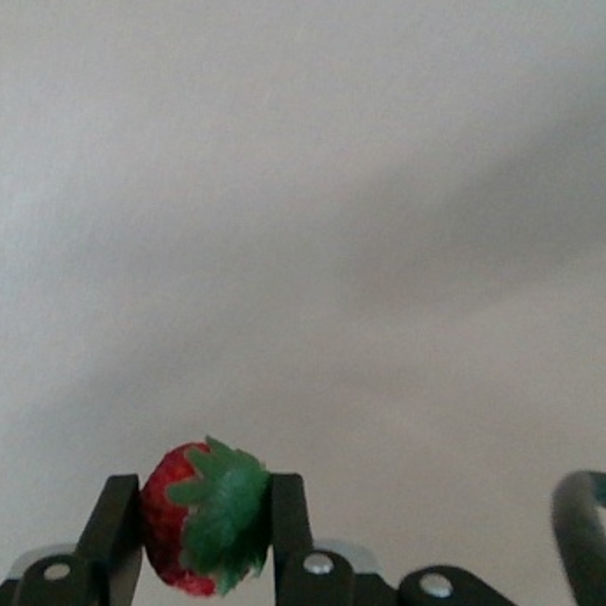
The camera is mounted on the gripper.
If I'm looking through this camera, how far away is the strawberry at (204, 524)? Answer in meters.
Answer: About 0.137 m from the camera.
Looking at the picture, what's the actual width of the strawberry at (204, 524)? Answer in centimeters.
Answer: roughly 2.5 cm
